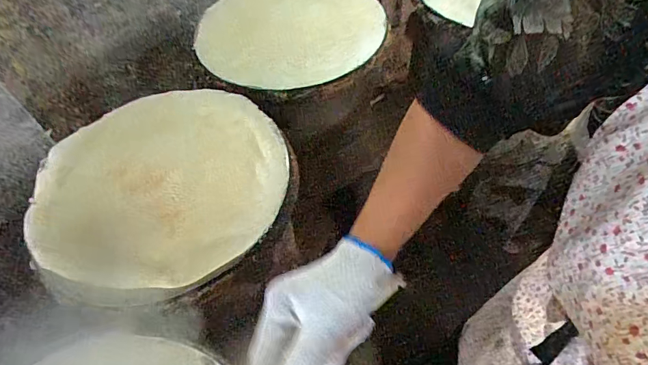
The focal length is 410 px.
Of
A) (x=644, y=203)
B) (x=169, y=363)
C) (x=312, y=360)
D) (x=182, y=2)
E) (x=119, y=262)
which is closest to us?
(x=644, y=203)

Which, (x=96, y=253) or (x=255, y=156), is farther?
(x=255, y=156)

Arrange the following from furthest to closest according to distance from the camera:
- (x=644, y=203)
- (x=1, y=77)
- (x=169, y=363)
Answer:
(x=1, y=77)
(x=169, y=363)
(x=644, y=203)

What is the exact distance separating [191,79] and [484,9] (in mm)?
888

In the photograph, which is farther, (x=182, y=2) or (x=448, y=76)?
(x=182, y=2)

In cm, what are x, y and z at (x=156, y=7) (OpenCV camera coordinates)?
(-38.9, -40.6, 94.6)

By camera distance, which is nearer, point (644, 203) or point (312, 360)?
point (644, 203)

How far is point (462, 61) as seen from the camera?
357 mm

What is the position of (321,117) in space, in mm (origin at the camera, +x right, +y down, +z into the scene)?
(-5, -129, 814)

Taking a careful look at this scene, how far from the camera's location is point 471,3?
0.941 metres

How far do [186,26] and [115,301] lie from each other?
746mm

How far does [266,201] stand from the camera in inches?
23.34

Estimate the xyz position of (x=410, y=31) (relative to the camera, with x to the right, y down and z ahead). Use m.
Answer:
(0.178, -0.311, 0.838)

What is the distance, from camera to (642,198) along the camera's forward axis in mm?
231

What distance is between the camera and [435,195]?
39.7 cm

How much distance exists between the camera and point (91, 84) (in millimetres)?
896

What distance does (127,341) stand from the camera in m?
0.493

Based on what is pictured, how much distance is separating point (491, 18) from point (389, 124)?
55.9cm

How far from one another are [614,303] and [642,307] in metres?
0.016

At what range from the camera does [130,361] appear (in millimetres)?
481

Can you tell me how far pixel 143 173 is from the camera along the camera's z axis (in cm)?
63.4

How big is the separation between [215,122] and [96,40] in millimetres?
428

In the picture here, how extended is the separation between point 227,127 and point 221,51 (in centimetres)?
44.1
